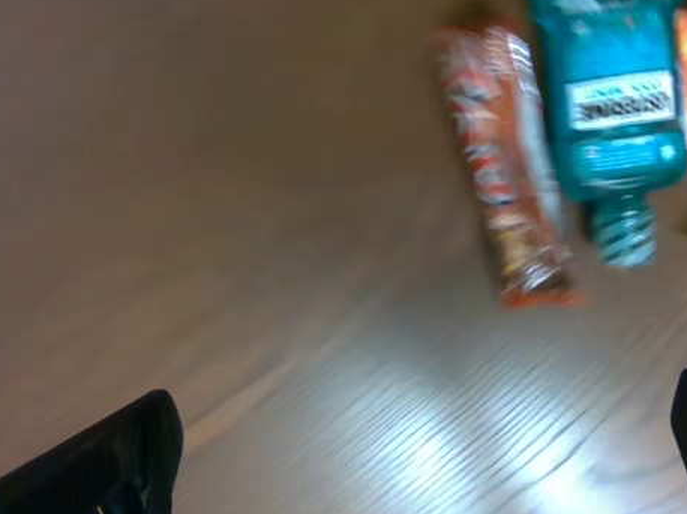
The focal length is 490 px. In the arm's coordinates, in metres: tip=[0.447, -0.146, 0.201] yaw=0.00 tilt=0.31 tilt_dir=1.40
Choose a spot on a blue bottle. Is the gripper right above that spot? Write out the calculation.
Blue bottle: at (602, 15)
Spot straight below the gripper: (395, 259)
Gap right in the image ≈ 0.109 m
Gap up in the image ≈ 0.138 m
Image right, in the arm's axes = (cos(yaw), sin(yaw)) = (cos(0.00), sin(0.00)) = (1.000, 0.000)
Image up, in the arm's axes = (-sin(yaw), cos(yaw)) = (0.000, 1.000)
Move = gap right * image right + gap up * image up = 0.109 * (1.000, 0.000) + 0.138 * (0.000, 1.000) = (0.109, 0.138) m
Target = tip + move = (0.447, -0.146) + (0.109, 0.138) = (0.556, -0.008) m
Distance to move = sqrt(0.109^2 + 0.138^2) = 0.176 m
Lined up (within 0.02 m)? 0.176 >= 0.02, so no
